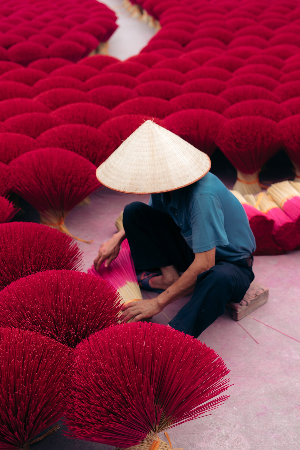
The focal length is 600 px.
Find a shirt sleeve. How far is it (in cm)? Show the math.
Pixel: (207, 223)
Edges: (204, 194), (209, 250)
Apparent span = sqrt((209 - 204)^2 + (250 - 194)^2) = 56 px
Physical span: about 18.8 cm
Depth = focal length * physical span / apparent span = 600 * 18.8 / 56 = 201.4 cm
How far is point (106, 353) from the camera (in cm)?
171.1
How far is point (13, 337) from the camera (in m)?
1.746
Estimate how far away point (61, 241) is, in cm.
226.5
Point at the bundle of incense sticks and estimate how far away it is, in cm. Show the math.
Pixel: (121, 274)
Edges: (122, 243), (132, 300)
Apparent span = sqrt((132 - 122)^2 + (300 - 243)^2) = 58 px
Physical span: about 23.5 cm
Depth = focal length * physical span / apparent span = 600 * 23.5 / 58 = 243.1 cm
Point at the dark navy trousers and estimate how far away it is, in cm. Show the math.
Pixel: (175, 251)
Edges: (124, 209), (224, 307)
Apparent span = sqrt((224 - 124)^2 + (307 - 209)^2) = 140 px
Physical span: about 53.6 cm
Depth = focal length * physical span / apparent span = 600 * 53.6 / 140 = 229.7 cm
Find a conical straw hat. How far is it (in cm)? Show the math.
Pixel: (152, 162)
Edges: (96, 169), (208, 157)
Apparent span = sqrt((208 - 96)^2 + (169 - 157)^2) = 113 px
Physical span: about 38.2 cm
Depth = focal length * physical span / apparent span = 600 * 38.2 / 113 = 202.8 cm
